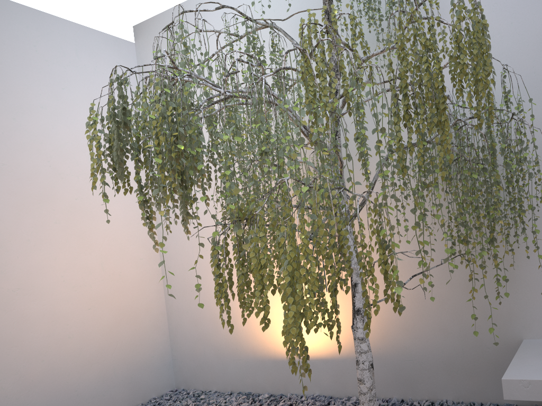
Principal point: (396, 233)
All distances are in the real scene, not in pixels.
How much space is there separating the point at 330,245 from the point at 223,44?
2.95 m

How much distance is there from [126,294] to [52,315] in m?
0.57

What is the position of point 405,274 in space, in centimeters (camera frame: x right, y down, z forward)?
(7, 29, 309)

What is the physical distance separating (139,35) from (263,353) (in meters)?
3.13

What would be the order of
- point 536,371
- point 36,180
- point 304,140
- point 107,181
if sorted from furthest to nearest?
1. point 107,181
2. point 36,180
3. point 536,371
4. point 304,140

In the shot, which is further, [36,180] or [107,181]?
[107,181]

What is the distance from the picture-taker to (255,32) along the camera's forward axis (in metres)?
2.58

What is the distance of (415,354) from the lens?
3089mm

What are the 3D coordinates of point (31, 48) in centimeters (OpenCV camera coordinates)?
(-276, -138, 333)

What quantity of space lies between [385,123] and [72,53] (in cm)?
269

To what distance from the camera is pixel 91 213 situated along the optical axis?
360 cm

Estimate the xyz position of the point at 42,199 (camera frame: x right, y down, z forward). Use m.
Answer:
(-2.63, -0.25, 3.30)

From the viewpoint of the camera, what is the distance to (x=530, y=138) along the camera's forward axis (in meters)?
2.69

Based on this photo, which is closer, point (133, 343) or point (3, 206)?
point (3, 206)

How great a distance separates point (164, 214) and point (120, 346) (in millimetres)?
2550

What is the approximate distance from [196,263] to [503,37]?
2.17m

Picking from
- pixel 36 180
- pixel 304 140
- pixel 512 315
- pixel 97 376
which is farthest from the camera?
pixel 97 376

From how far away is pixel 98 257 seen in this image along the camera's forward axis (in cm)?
362

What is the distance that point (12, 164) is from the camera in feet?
10.3

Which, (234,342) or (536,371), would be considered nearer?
(536,371)

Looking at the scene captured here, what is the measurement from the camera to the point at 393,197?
1.70 metres

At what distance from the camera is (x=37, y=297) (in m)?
3.20

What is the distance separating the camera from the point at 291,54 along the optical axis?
133 inches
